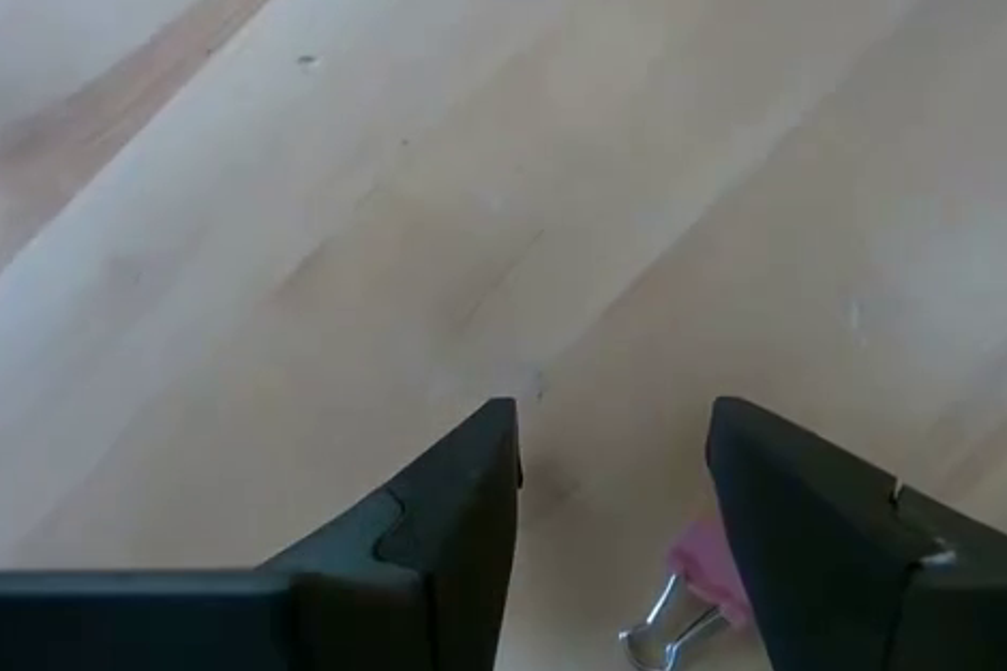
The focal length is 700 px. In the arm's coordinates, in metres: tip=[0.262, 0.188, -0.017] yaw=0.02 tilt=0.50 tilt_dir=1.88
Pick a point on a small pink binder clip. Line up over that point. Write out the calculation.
Small pink binder clip: pixel (680, 588)
Spot straight below the gripper: (630, 433)
Gap right in the image ≈ 0.008 m
Gap up in the image ≈ -0.023 m
Image right, in the arm's axes = (cos(yaw), sin(yaw)) = (cos(0.02), sin(0.02)) = (1.000, 0.020)
Image up, in the arm's axes = (-sin(yaw), cos(yaw)) = (-0.020, 1.000)
Move = gap right · image right + gap up · image up = 0.008 · (1.000, 0.020) + (-0.023) · (-0.020, 1.000) = (0.008, -0.023) m
New position = tip + move = (0.262, 0.188) + (0.008, -0.023) = (0.270, 0.165) m
Length of the move = √(0.008² + (-0.023)²) = 0.024 m
Lined up to begin with (within 0.02 m)? 0.024 ≥ 0.02, so no
